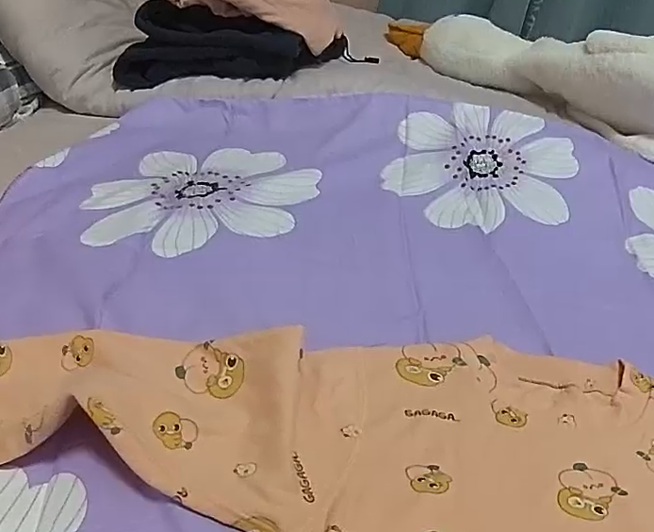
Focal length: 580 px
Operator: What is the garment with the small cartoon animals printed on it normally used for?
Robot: Wearing on the body
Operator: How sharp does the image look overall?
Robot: The image is a little soft, but the printed patterns are still easy to make out.
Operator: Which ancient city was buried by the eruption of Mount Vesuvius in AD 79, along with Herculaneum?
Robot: Pompeii
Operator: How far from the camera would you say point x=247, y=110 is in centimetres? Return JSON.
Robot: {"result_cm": 74.9}
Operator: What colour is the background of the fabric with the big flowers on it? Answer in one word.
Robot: Purple
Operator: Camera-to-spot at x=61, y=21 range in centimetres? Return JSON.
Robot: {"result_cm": 78.6}
